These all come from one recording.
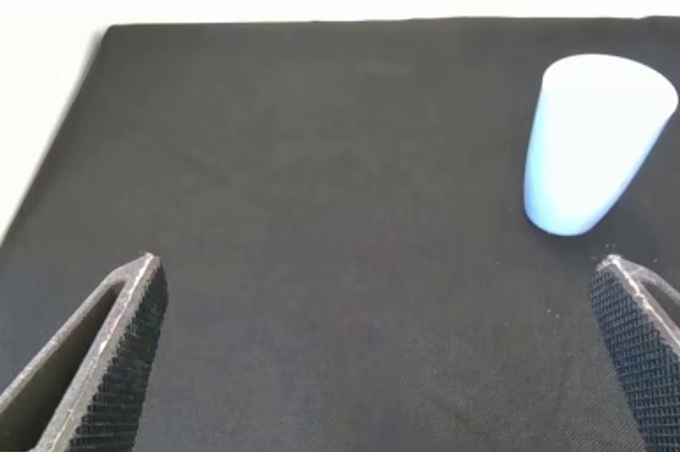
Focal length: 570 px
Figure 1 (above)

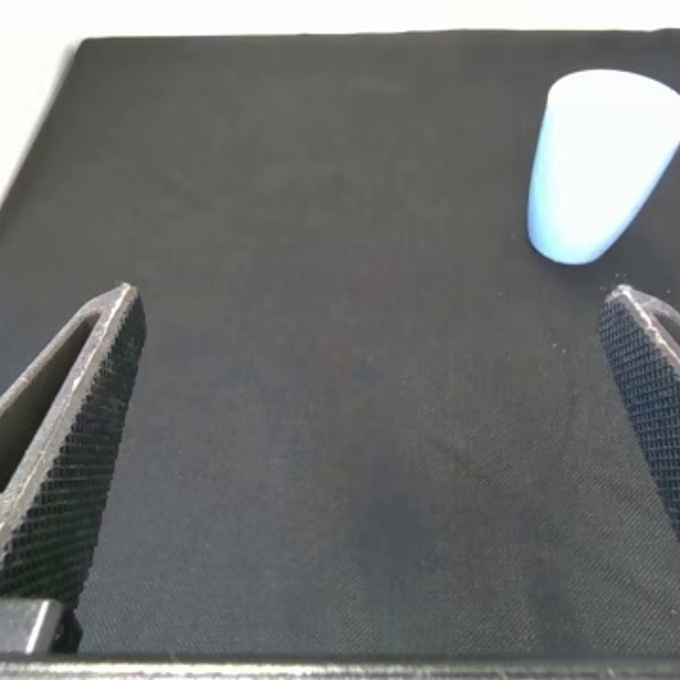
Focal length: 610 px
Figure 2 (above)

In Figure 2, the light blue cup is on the right.
